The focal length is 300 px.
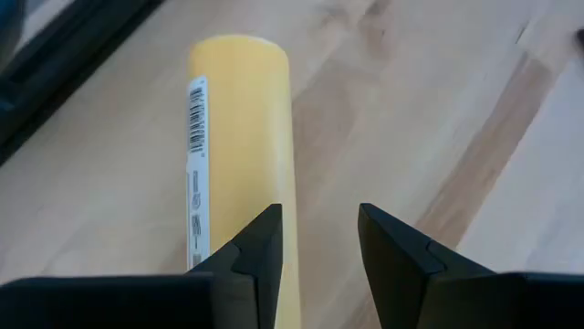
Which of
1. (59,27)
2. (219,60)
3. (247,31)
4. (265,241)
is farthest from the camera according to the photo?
(247,31)

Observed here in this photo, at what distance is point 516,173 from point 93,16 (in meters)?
0.265

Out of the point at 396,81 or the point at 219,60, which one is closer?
the point at 219,60

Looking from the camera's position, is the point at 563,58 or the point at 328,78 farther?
the point at 563,58

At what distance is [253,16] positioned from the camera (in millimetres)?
180

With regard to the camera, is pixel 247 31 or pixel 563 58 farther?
pixel 563 58

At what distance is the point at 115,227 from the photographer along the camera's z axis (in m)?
0.155

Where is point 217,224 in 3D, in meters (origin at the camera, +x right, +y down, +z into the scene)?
(-0.028, 0.021, 0.111)

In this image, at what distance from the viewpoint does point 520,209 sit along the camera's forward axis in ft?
0.611

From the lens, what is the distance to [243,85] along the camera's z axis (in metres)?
0.122

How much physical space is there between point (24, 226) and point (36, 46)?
0.090m

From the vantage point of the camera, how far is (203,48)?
0.125 metres

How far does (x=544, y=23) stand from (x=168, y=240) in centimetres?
28.6

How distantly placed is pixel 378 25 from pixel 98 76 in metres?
0.171

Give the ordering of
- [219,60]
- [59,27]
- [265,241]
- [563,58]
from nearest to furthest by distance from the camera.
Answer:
1. [265,241]
2. [219,60]
3. [59,27]
4. [563,58]

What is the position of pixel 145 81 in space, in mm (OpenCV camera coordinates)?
(-84, -49, 167)

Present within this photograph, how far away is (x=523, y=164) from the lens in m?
0.191

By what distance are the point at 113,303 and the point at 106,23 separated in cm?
16.9

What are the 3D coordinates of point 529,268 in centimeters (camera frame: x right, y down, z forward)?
(14.7, 6.3, 18.2)

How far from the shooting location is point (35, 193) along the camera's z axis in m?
0.152

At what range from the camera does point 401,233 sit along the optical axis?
0.251 ft

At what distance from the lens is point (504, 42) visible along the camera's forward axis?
201mm

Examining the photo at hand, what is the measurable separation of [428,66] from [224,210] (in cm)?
16.1
